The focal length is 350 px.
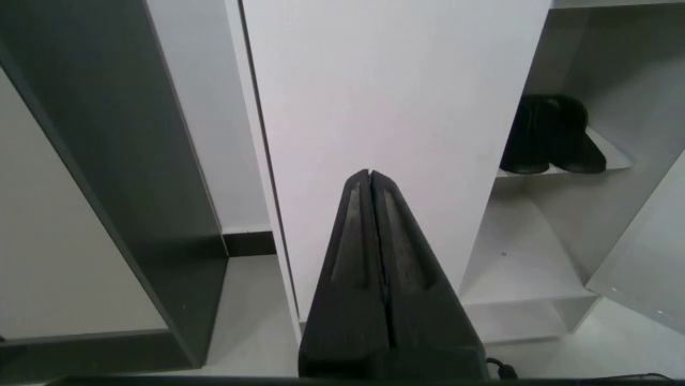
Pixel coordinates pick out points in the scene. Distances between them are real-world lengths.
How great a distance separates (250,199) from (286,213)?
12.94 inches

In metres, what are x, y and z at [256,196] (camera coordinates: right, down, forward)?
(-0.163, 0.001, 0.681)

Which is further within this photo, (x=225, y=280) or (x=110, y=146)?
(x=225, y=280)

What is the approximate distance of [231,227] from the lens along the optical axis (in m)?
0.721

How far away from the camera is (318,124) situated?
313 millimetres

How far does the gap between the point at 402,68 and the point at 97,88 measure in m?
0.309

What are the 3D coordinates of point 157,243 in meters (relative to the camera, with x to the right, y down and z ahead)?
(-0.243, 0.063, 0.465)

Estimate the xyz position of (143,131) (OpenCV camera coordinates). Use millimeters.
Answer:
(-250, -83, 446)

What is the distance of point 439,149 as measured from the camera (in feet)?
1.122

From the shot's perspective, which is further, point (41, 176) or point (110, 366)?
point (110, 366)

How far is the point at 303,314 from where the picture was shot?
19.62 inches

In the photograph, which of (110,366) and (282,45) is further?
(110,366)

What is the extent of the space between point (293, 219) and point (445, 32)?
229 mm

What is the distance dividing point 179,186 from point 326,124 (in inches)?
12.94

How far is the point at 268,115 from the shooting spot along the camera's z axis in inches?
11.92

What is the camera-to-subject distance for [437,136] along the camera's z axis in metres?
0.332

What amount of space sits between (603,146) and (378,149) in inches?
14.25

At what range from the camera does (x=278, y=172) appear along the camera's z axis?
0.341 m

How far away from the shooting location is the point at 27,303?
0.438m

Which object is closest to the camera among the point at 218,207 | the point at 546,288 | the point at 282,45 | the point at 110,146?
the point at 282,45

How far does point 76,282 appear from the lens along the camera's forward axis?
42.0cm

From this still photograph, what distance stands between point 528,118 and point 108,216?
54.5 cm

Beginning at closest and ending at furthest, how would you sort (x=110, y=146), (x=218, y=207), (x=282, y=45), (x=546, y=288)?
(x=282, y=45)
(x=110, y=146)
(x=546, y=288)
(x=218, y=207)
